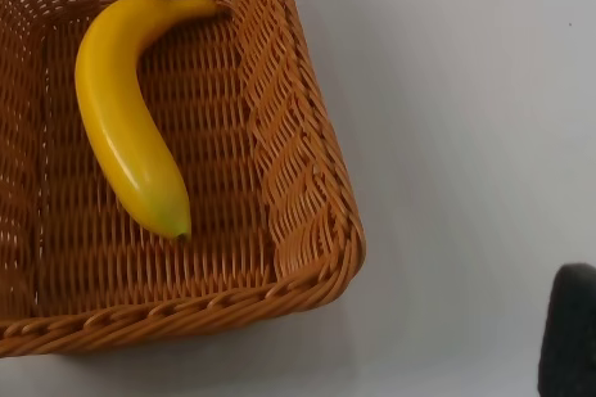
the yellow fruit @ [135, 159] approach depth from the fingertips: 0.256 m
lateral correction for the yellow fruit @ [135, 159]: left
